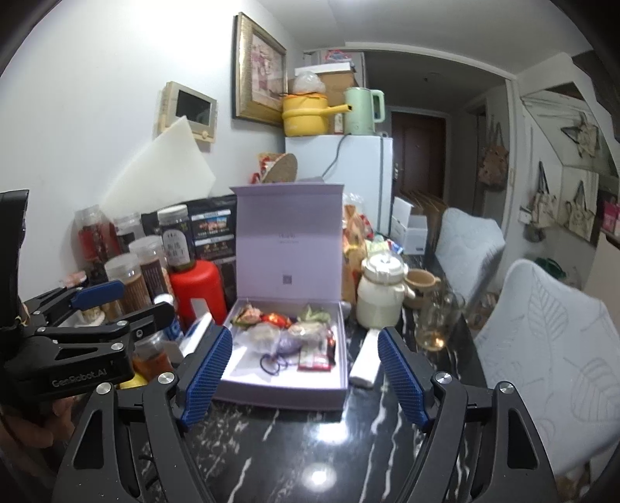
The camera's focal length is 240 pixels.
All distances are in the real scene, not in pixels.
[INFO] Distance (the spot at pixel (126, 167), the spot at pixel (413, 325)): 745 mm
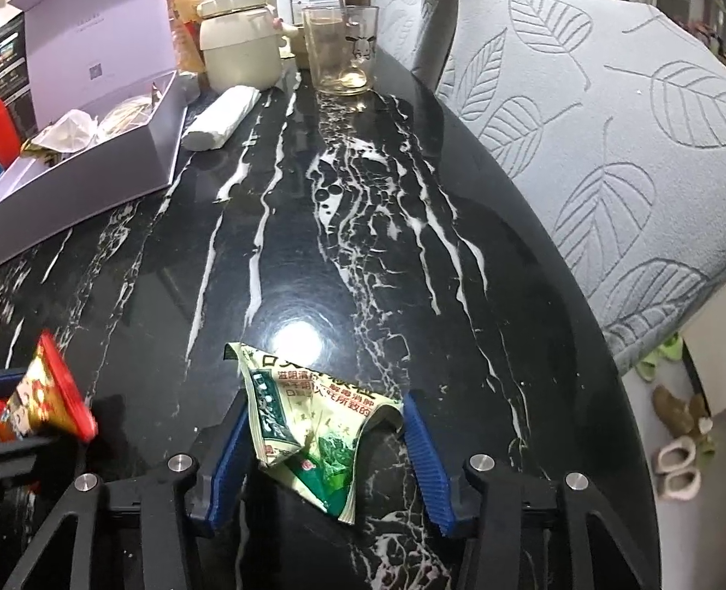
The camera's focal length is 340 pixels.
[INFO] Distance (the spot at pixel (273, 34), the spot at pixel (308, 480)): 438 mm
